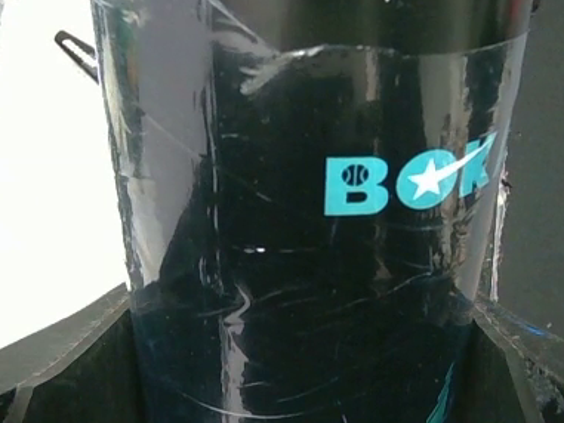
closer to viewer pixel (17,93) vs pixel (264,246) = pixel (264,246)
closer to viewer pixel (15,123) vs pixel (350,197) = pixel (350,197)
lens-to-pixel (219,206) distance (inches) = 3
